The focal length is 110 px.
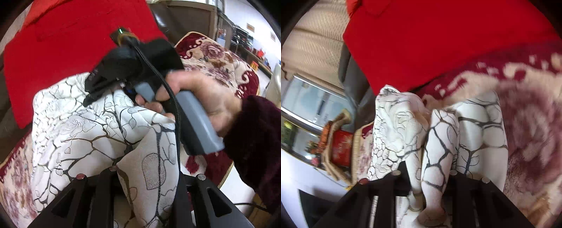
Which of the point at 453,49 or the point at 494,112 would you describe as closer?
the point at 494,112

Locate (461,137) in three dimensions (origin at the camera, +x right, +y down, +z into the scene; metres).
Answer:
(0.040, 0.015, 0.107)

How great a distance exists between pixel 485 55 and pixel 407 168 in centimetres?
23.6

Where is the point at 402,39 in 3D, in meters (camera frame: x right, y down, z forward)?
(-0.061, -0.240, 0.238)

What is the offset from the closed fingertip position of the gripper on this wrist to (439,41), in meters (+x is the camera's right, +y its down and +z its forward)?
(0.039, -0.228, 0.069)

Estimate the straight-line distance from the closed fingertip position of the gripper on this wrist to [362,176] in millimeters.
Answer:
576

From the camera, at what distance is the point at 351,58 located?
0.42 meters

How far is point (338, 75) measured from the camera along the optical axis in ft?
1.99

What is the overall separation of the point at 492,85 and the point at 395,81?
0.29m

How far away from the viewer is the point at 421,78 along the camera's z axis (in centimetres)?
28.3

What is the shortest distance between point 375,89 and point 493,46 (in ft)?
1.40

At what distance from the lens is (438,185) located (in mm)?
66

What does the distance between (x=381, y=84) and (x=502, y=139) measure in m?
0.40

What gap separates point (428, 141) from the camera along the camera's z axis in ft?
0.29

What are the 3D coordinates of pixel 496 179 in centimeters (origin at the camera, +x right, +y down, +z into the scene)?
(6.8, 5.3, 7.3)

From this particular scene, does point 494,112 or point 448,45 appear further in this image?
point 448,45

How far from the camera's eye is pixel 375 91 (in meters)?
0.41

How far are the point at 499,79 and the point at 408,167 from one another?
0.17 meters

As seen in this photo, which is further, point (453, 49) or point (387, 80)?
point (387, 80)

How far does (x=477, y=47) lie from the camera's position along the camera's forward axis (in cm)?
16.5

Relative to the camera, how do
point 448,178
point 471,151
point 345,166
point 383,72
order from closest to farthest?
point 448,178 < point 471,151 < point 383,72 < point 345,166

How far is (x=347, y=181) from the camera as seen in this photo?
60.2cm

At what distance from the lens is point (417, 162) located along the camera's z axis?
3.20 inches

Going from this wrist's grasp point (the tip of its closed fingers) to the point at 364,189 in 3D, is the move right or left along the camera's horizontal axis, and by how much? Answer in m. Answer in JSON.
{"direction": "left", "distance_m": 0.040}

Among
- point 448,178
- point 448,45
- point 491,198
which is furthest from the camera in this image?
point 448,45

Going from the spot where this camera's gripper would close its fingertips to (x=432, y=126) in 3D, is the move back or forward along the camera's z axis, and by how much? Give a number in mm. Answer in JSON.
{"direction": "back", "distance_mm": 35}

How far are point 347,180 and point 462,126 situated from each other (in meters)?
0.93
